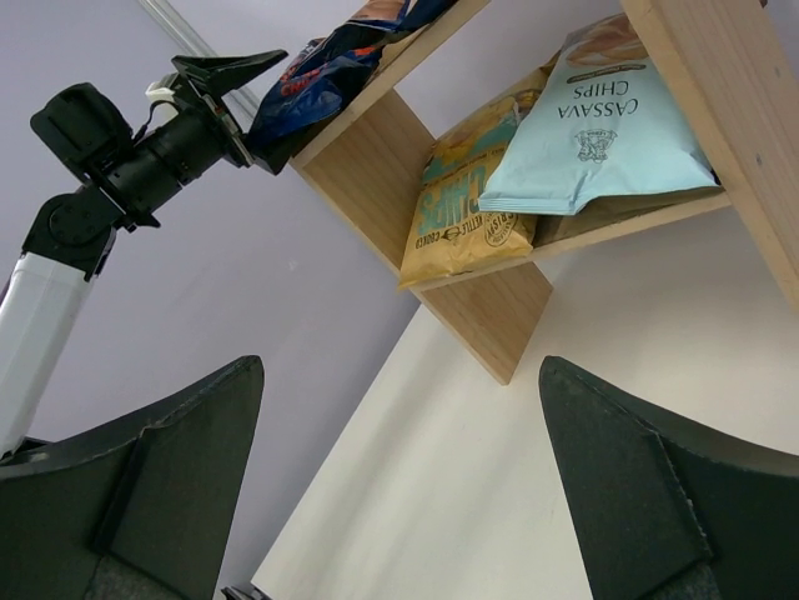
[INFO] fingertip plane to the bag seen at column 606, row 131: 270 millimetres
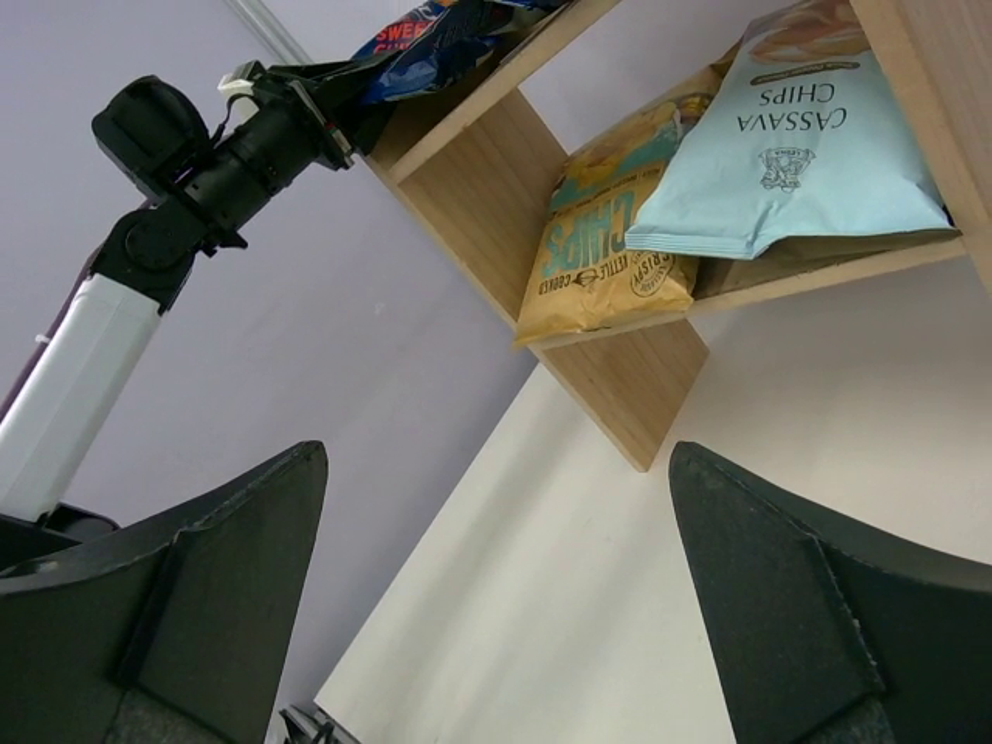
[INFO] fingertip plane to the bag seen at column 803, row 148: 257 millimetres
